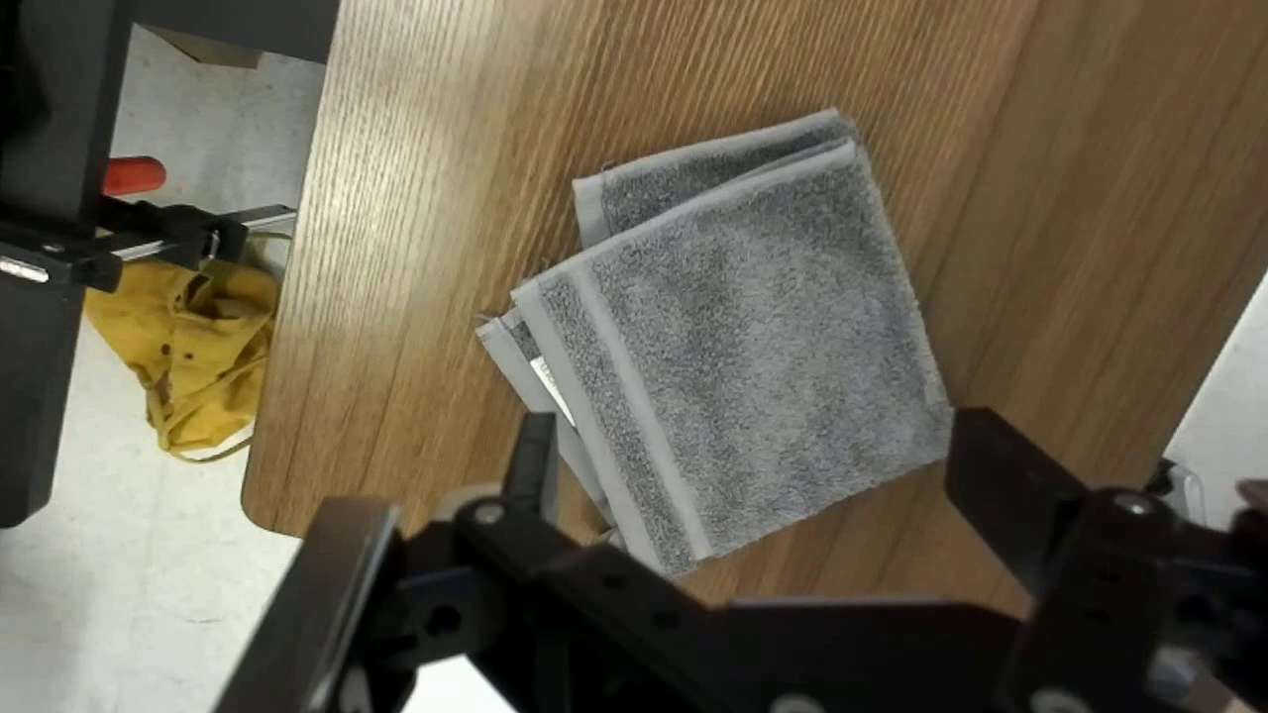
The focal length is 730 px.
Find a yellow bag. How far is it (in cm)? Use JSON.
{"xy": [182, 320], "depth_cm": 94.6}
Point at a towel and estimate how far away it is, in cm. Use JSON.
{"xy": [728, 330], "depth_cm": 34.2}
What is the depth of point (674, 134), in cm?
33.4
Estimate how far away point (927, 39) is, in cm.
32.6
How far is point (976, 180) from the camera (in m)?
0.345
